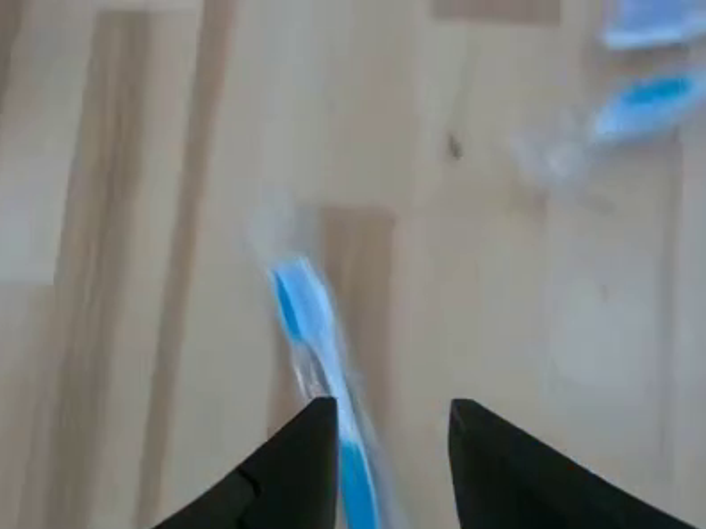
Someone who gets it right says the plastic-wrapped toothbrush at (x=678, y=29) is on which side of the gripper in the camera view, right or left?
right

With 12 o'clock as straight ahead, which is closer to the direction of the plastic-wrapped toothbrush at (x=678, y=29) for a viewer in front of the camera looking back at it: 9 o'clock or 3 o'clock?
9 o'clock

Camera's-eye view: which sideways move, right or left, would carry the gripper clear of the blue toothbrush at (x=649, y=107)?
left

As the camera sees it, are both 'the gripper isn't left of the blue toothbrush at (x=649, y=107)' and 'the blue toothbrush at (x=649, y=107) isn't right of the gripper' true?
no

